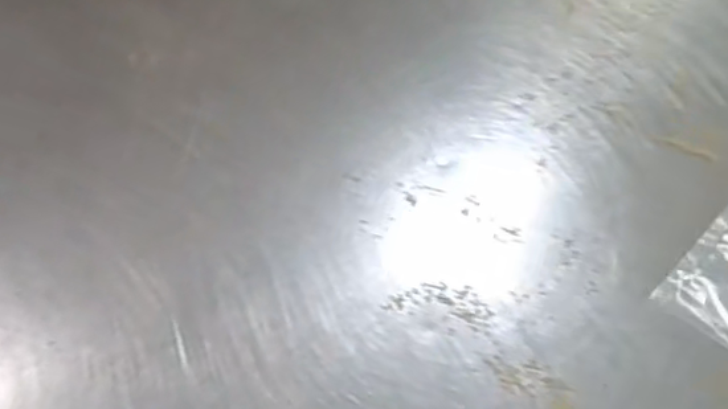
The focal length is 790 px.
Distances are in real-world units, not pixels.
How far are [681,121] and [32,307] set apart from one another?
538 millimetres

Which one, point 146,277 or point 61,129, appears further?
point 61,129

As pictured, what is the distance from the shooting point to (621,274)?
60.0cm

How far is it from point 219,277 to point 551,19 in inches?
15.89

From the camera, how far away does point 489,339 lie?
576 mm

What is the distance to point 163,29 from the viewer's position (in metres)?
0.747

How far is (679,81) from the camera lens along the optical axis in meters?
0.699

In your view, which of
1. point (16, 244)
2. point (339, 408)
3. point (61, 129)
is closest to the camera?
point (339, 408)

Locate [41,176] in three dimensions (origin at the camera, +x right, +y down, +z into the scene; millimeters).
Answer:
(-276, -24, 656)

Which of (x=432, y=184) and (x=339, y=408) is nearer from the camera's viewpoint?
(x=339, y=408)

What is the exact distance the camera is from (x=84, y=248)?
62.1cm

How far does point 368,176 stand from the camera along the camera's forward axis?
65.5 centimetres

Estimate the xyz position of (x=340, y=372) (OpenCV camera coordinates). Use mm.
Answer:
(-17, 118, 563)

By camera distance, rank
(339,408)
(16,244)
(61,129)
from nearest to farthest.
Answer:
(339,408)
(16,244)
(61,129)

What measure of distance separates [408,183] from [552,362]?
0.178m

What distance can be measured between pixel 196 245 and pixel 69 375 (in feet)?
0.438

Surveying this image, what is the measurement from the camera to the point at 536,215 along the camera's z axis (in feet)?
2.041

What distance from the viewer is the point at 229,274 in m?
0.601

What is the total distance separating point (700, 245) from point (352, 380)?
0.897 feet

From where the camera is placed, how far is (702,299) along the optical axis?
0.580m

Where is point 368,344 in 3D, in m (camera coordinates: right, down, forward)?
(0.003, 0.101, 0.574)

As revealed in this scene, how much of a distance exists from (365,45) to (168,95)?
193 mm

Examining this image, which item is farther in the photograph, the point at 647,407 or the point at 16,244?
the point at 16,244
